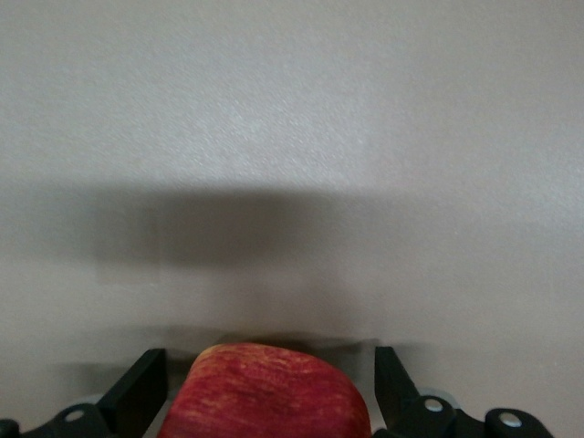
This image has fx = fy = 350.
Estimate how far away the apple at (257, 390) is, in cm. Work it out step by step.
Real size ≈ 6.1 cm
Opposite edges: (180, 390), (357, 390)
Size in pixels = 357 - 180 = 177 px
Distance = focal length × real size / size in pixels = 350 × 6.1 / 177 = 12.1 cm
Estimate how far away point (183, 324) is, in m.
0.139
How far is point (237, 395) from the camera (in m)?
0.115
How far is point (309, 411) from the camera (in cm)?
11.4
